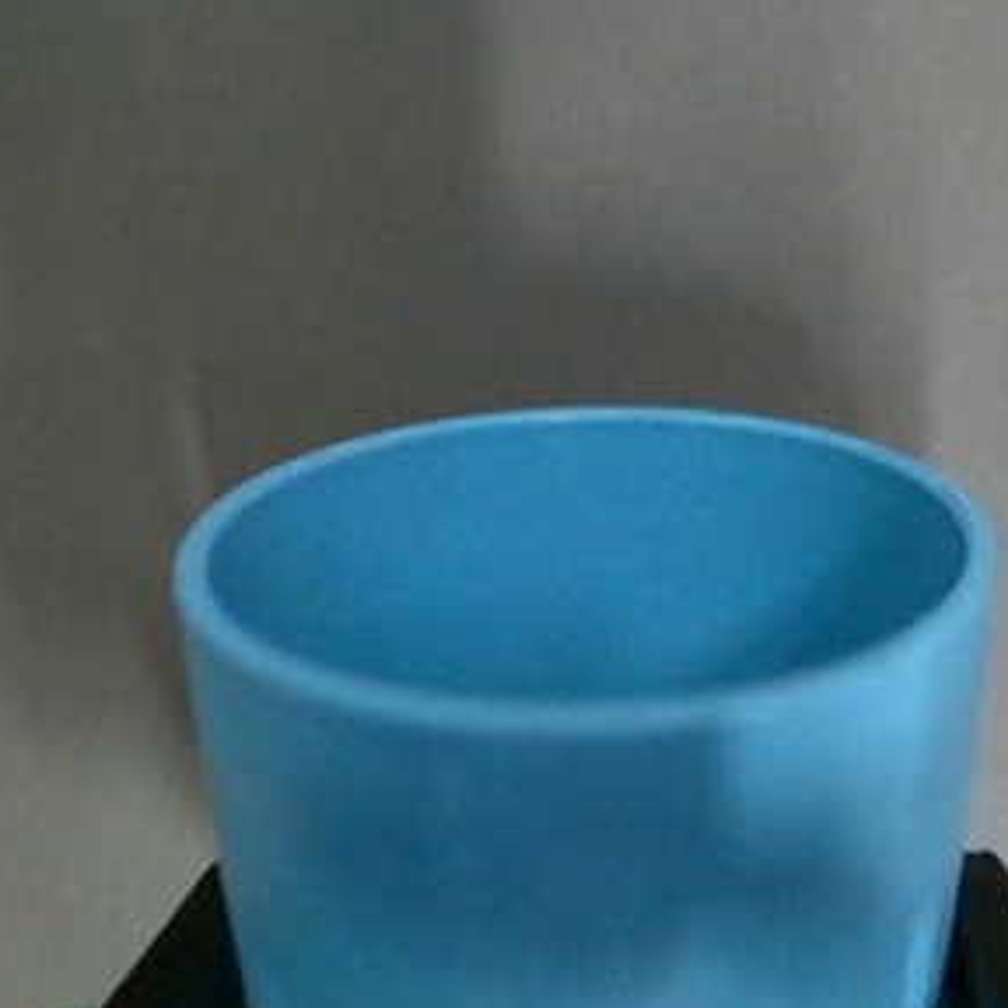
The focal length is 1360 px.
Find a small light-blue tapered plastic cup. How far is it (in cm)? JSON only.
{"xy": [645, 908], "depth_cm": 10.7}
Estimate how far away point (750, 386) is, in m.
0.179
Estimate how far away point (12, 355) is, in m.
0.169
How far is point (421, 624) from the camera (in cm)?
15.7
